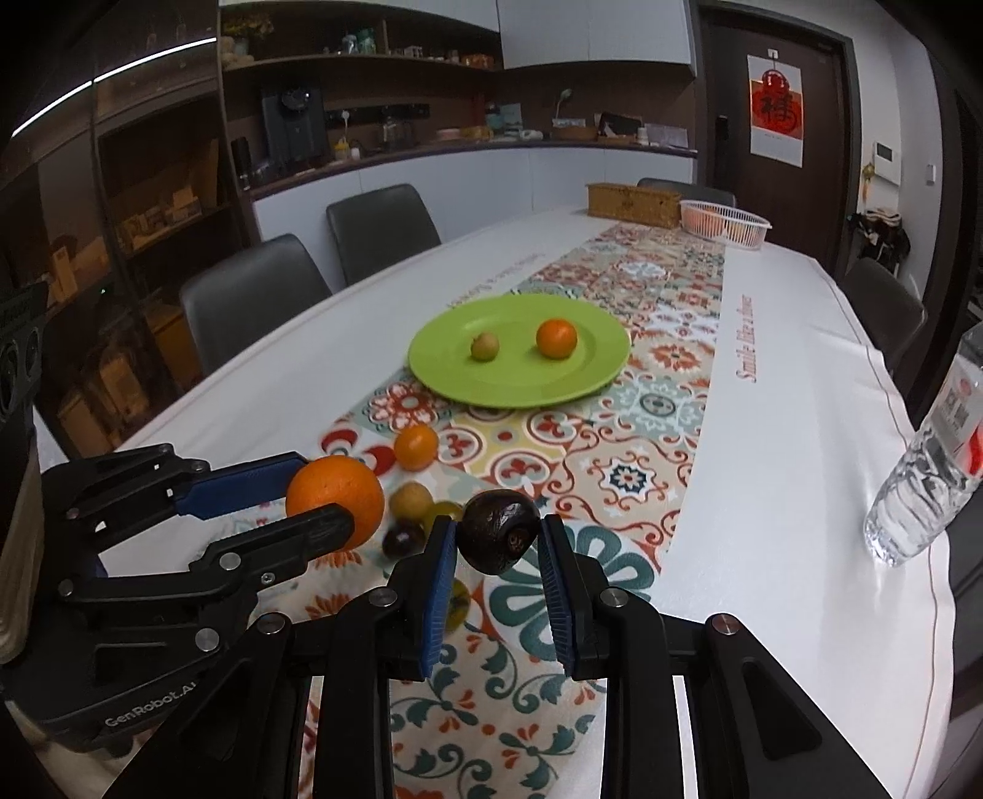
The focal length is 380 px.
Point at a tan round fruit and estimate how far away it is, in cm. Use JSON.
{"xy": [411, 499], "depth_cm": 22.3}
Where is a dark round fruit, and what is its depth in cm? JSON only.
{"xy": [402, 541], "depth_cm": 20.4}
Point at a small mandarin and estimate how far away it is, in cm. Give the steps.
Position in the image: (415, 447)
Edge pixels: (416, 423), (416, 471)
Span in the image = 471 - 423 = 48 px
True span ≈ 3.5 cm
Depth = focal length × true span / span in the image = 380 × 3.5 / 48 = 27.7 cm
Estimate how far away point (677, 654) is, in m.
0.063
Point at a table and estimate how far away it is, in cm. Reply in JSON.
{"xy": [792, 466], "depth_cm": 23.8}
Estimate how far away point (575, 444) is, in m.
0.280
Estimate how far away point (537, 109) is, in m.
1.696
